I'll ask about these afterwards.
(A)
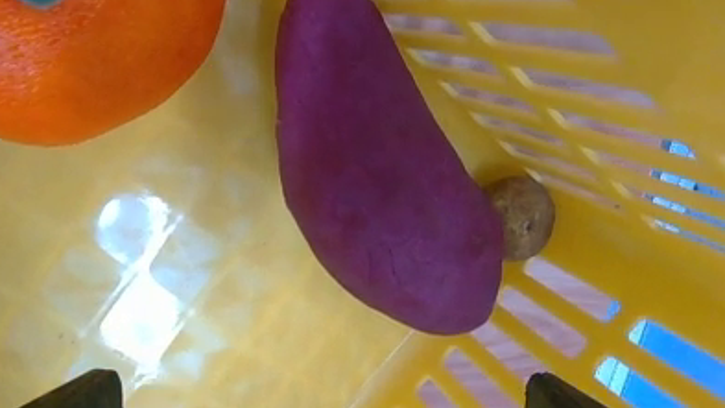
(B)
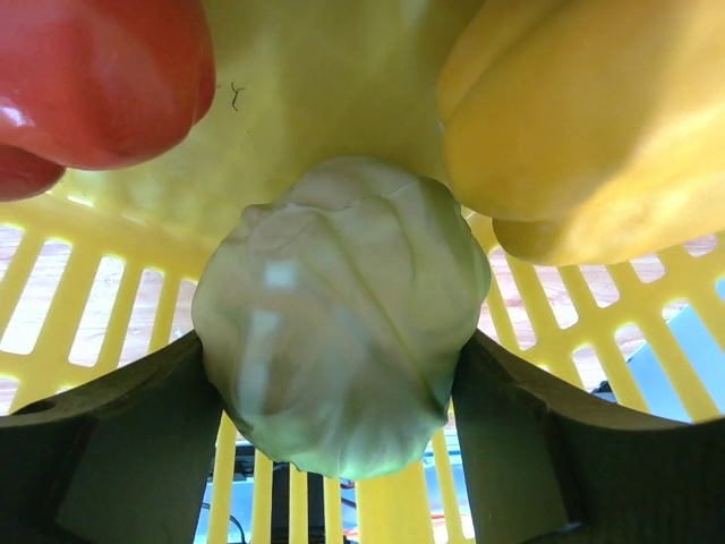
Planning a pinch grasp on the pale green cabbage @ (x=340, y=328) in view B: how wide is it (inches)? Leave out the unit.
2.8
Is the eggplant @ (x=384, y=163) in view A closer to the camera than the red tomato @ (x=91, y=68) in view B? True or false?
False.
